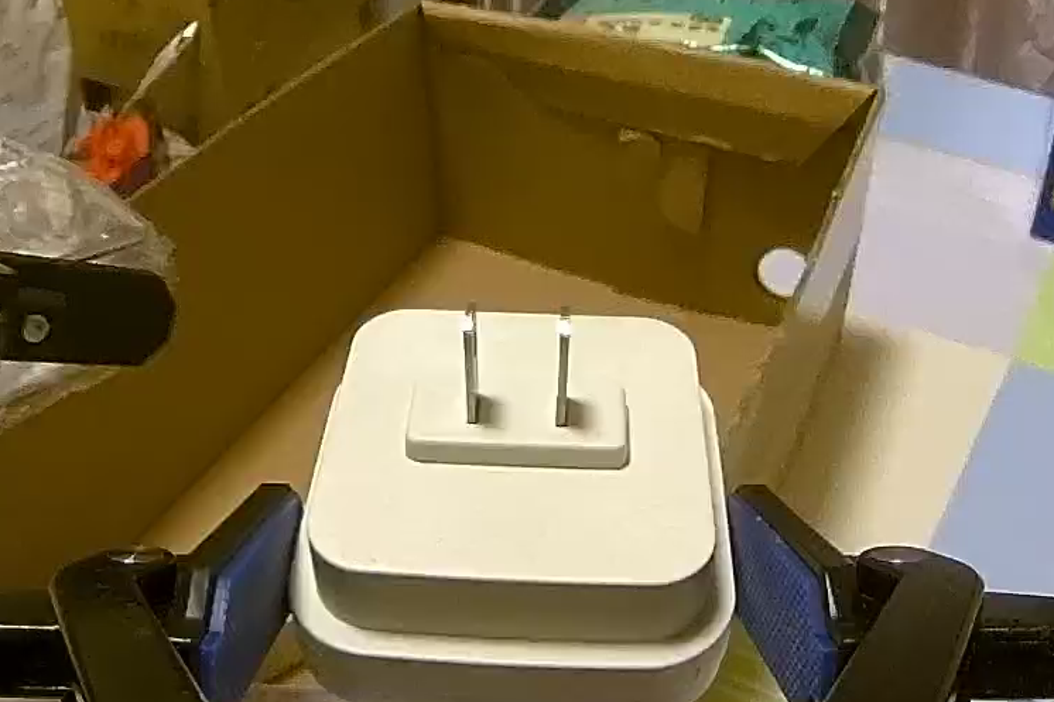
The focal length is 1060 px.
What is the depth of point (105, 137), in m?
1.09
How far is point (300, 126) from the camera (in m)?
0.42
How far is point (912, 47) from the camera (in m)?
1.51
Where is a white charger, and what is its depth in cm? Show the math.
Location: (512, 541)
Edge pixels: (305, 506), (726, 520)
Size in pixels = sqrt((726 - 305)^2 + (520 - 506)^2) = 421 px
Real size: about 5.0 cm
Depth = focal length * real size / size in pixels = 1060 * 5.0 / 421 = 12.6 cm
